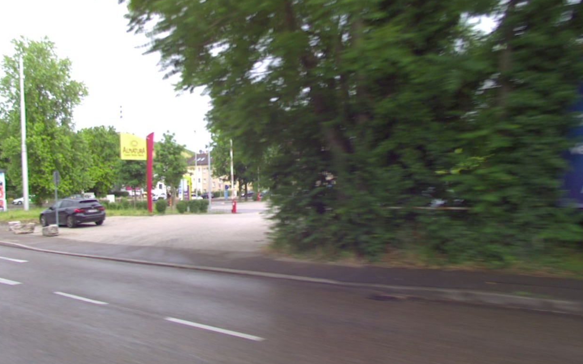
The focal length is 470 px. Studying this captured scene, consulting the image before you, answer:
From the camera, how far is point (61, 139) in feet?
146

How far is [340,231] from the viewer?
34.0ft

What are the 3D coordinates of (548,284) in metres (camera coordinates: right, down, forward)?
(3.51, 1.39, 7.10)

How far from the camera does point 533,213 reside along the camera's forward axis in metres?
8.46

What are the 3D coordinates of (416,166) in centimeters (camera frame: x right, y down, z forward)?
(238, -28, 967)

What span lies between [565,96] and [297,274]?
5246mm

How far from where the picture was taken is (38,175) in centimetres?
4220

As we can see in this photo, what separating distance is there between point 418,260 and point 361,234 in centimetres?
112

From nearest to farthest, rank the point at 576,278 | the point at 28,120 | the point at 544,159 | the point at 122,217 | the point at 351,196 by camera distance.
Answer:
the point at 576,278, the point at 544,159, the point at 351,196, the point at 122,217, the point at 28,120

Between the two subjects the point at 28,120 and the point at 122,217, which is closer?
the point at 122,217

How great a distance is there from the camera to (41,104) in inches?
1668

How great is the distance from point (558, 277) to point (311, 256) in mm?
4275

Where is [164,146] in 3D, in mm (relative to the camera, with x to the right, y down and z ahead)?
(-10018, -2709, 36644)

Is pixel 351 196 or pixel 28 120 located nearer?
pixel 351 196

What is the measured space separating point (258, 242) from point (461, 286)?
7058mm

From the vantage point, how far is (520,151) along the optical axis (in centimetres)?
863

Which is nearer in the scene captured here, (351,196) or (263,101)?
(263,101)

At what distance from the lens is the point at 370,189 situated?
402 inches

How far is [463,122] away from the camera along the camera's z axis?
990cm

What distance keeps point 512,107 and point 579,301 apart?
346 centimetres

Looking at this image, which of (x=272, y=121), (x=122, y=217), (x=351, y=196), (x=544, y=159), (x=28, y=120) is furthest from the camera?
(x=28, y=120)

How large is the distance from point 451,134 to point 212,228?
37.1 ft

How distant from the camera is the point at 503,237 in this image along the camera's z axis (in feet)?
29.2
